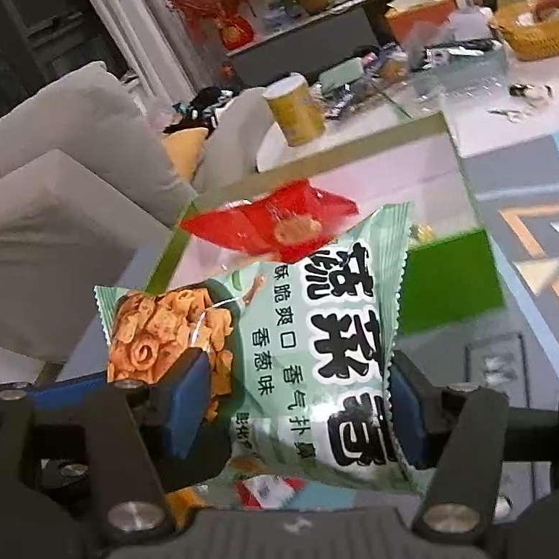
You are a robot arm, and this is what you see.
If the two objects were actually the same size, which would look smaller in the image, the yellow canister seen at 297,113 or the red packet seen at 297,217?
The yellow canister
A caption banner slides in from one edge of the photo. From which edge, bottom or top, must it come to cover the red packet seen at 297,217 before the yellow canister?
Bottom
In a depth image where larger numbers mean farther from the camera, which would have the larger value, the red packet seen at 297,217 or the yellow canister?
The yellow canister
